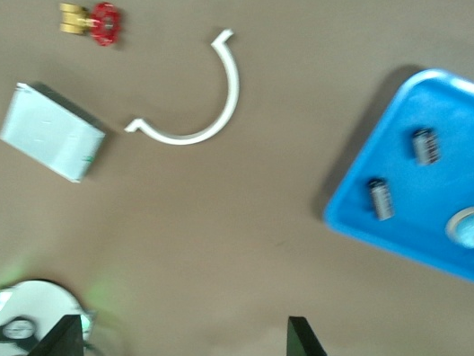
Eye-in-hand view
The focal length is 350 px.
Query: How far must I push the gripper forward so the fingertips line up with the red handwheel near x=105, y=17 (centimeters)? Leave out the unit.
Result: 29.4
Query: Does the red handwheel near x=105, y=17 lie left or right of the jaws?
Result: left
